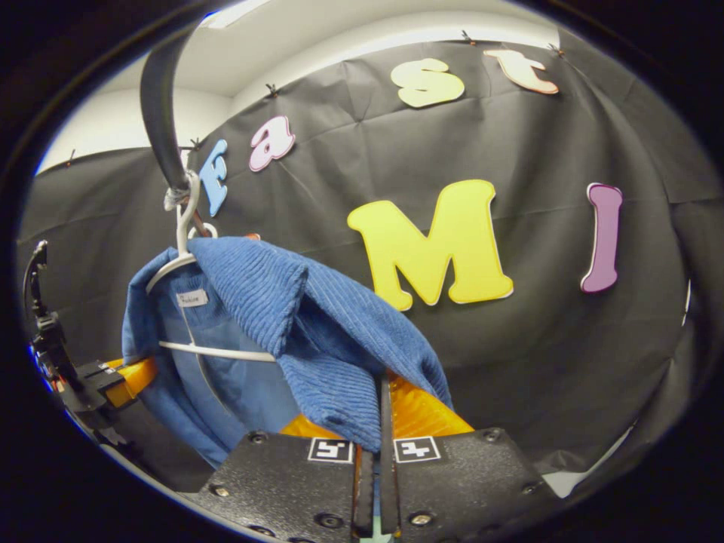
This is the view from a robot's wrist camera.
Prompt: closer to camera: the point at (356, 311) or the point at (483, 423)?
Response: point at (356, 311)

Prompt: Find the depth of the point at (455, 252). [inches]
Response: 19.1

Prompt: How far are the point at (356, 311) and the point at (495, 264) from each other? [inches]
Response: 17.9

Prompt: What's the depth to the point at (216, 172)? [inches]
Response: 29.3

